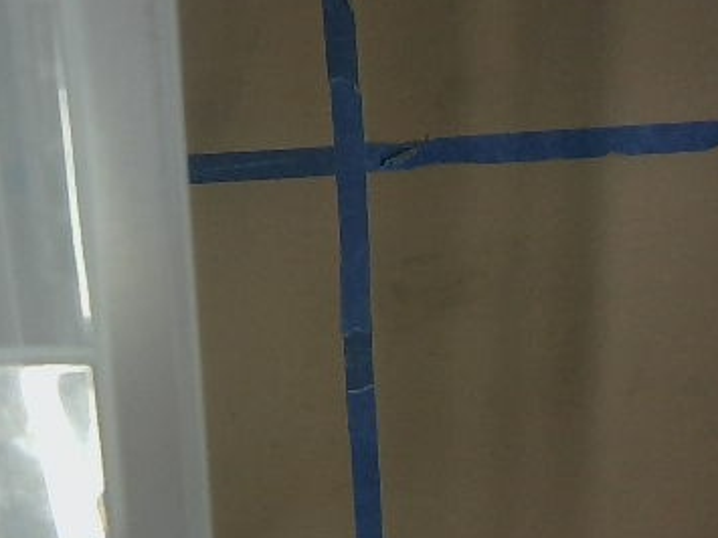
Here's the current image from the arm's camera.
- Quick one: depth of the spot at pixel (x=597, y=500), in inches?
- 14.0 inches
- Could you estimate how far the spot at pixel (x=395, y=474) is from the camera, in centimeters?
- 34.9 centimeters
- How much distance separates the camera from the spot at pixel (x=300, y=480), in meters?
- 0.348 meters
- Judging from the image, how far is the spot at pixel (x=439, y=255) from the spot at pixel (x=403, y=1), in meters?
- 0.086 meters
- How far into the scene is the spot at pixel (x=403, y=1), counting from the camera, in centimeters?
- 29.4 centimeters
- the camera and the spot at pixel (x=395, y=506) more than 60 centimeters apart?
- nope
